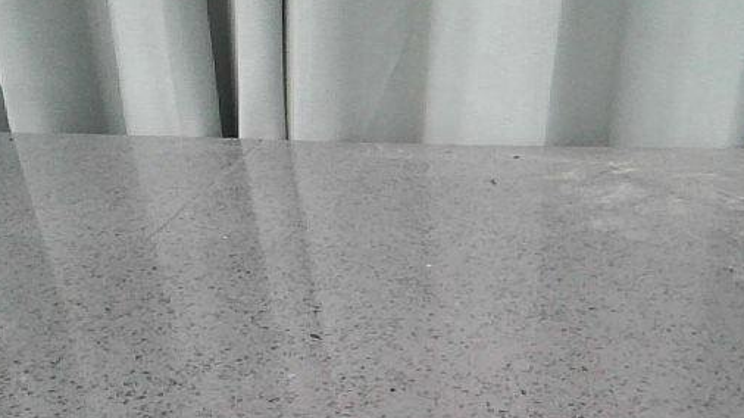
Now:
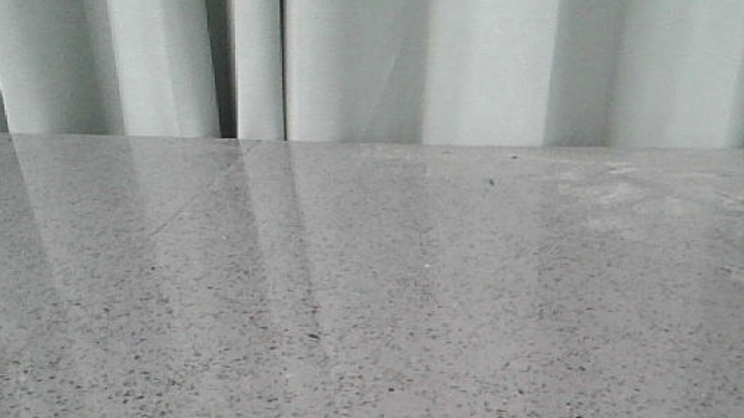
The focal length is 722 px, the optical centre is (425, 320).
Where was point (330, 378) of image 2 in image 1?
[331, 379]
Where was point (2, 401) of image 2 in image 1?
[2, 400]
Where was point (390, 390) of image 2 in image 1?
[391, 390]
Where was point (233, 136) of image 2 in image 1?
[234, 135]
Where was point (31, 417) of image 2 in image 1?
[32, 417]
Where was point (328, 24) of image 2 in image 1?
[330, 23]
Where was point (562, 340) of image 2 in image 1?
[564, 340]
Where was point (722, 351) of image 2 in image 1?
[725, 351]
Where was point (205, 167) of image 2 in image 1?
[206, 166]
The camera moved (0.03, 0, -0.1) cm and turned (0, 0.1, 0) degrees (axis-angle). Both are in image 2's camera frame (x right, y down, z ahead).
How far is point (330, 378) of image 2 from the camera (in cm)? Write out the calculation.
In image 1: (331, 379)
Lens distortion: small
Corrected for the turn = (331, 379) rotated by (0, -0.1, 0) degrees = (330, 379)
Parallax in y = 379 - 378 = 1 px, too small to triangulate
Estimated depth ≈ 29.8 cm
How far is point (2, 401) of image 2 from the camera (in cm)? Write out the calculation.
In image 1: (2, 400)
Lens distortion: small
Corrected for the turn = (2, 400) rotated by (0, -0.1, 0) degrees = (0, 400)
Parallax in x = 0 - 2 = -2 px, too small to triangulate
Estimated depth ≈ 28.3 cm
